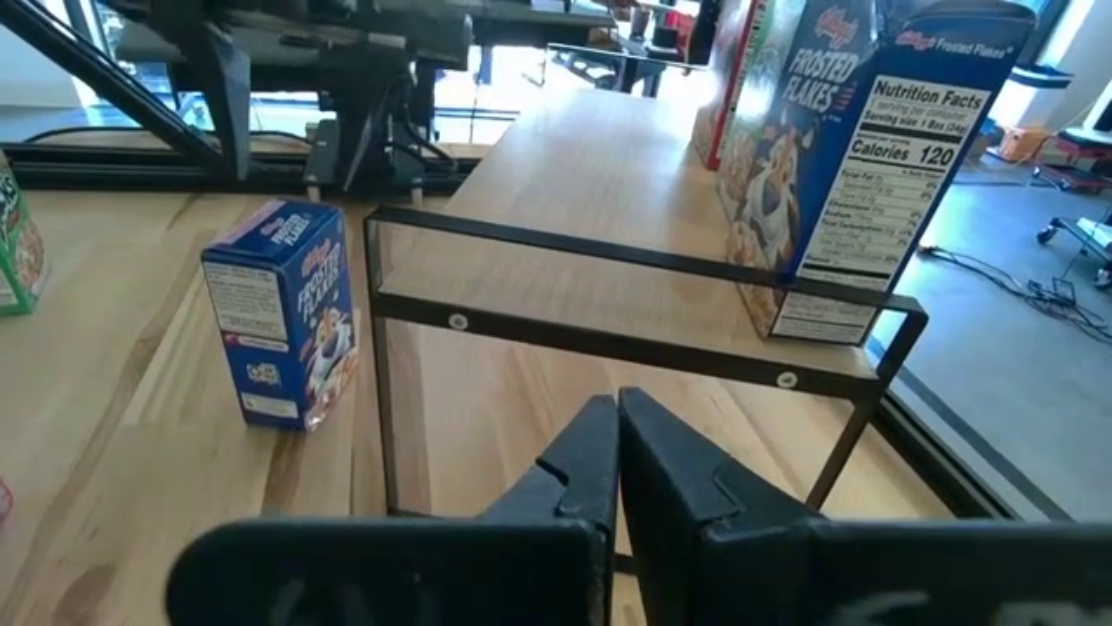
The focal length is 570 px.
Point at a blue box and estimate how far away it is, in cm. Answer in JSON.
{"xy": [275, 263], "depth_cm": 27.6}
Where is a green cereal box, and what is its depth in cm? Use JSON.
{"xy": [25, 268], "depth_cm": 40.0}
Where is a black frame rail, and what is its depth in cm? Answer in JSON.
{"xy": [581, 339], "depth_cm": 21.8}
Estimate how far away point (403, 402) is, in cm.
37.4
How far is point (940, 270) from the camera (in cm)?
264.3
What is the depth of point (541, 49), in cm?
108.7
